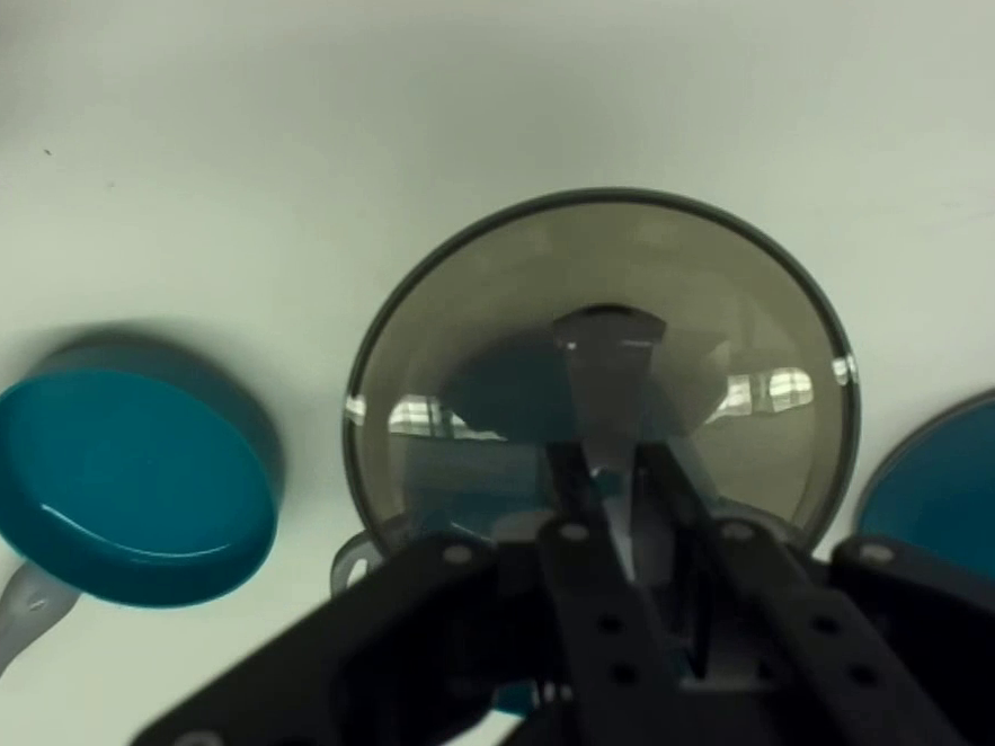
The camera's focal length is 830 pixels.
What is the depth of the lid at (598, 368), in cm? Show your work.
True size ≈ 10.7 cm
Edge pixels: (353, 371), (854, 366)
Size in the image = √((854 − 353)² + (371 − 366)²) = 501 px
Depth = focal length × true size ÷ size in the image = 830 × 10.7 ÷ 501 = 17.7 cm
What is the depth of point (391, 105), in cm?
26.5
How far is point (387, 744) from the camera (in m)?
0.10
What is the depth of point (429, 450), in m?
0.18
